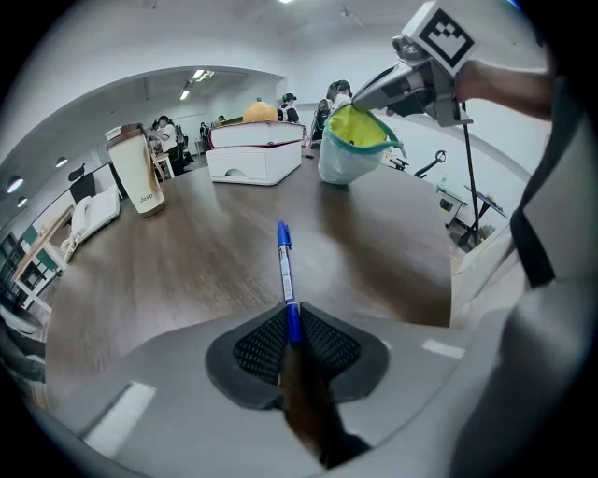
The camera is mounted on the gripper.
Q: In three-dimensional space, how far apart are the point at 220,179 and the blue pen @ 283,265, in cm? Round it.
A: 33 cm
Q: Next, the distance between the point at 306,317 and the point at 352,118. Give it in cm. Round it.
A: 27 cm
Q: Is the blue pen @ 283,265 less than 30 cm away from where the picture was taken?
A: Yes
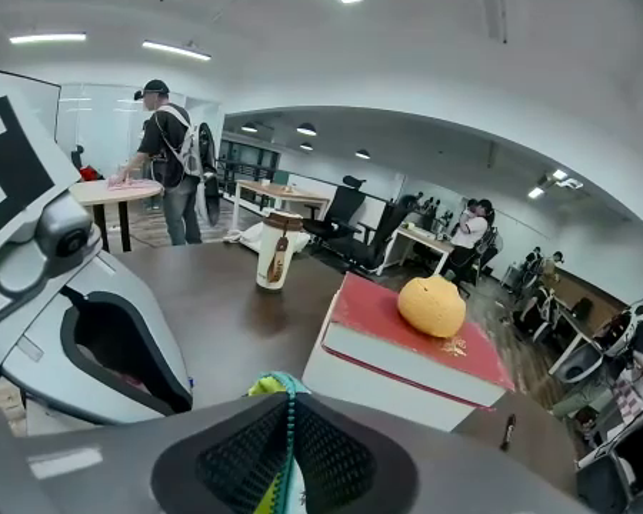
Q: In three-dimensional space, how far apart are the point at 357,340 and the round table @ 120,196, in cm? Round it.
A: 159 cm
Q: Next, the distance between the point at 320,144 and the point at 163,366. Give it in cm. Round it.
A: 642 cm
Q: Is the point at 300,163 less than 280 cm away from where the picture was taken?
A: No
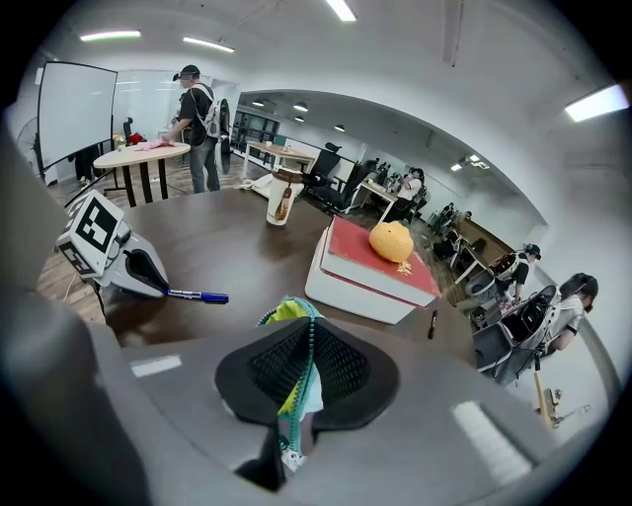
Q: In three-dimensional space, how far apart are the red book @ 373,264 and the black pen @ 434,323, in cm? Round it.
A: 37 cm
Q: Next, the distance between the point at 440,315 and the point at 371,133. Give it in cm. Round it.
A: 593 cm
Q: Is the red book @ 373,264 less than 15 cm away from where the picture was taken?
A: No
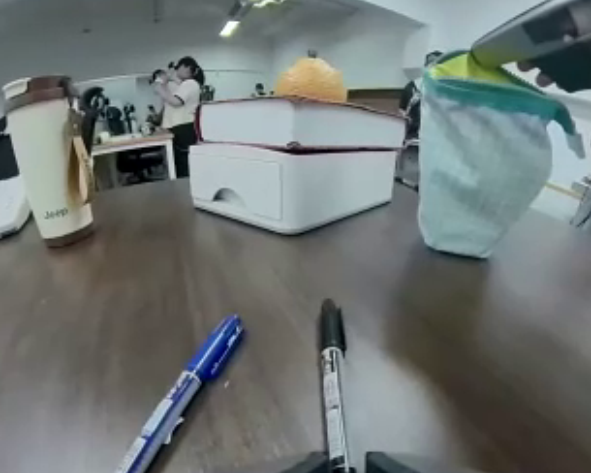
Q: In three-dimensional space, how far apart are the point at 404,349 and the point at 136,231, in cm? Round it.
A: 33 cm
Q: Next, the distance between the blue pen @ 169,413 and the point at 128,136. Give it in cm. Round it.
A: 312 cm
Q: Is the blue pen @ 169,413 less than 20 cm away from where the picture was taken?
A: Yes
